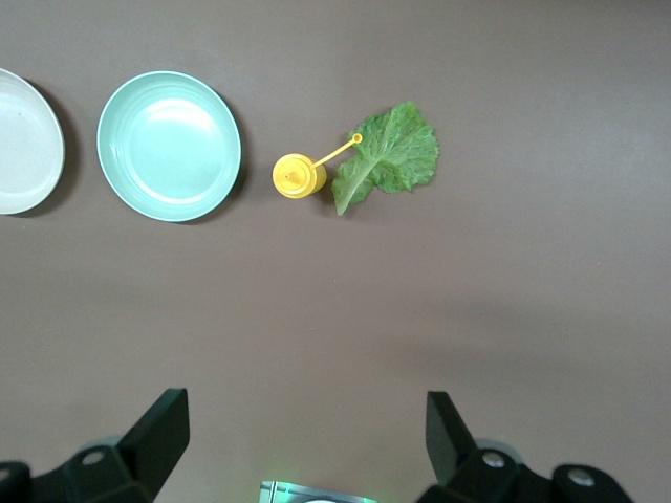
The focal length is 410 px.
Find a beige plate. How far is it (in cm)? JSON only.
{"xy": [26, 141], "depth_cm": 56.6}
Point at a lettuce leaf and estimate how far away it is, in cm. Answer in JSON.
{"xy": [388, 158], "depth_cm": 54.3}
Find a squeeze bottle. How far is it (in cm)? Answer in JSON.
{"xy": [296, 176], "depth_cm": 42.4}
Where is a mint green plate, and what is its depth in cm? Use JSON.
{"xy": [168, 146], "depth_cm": 56.8}
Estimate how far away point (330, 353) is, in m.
0.626
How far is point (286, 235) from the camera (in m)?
0.592
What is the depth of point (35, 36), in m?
0.551
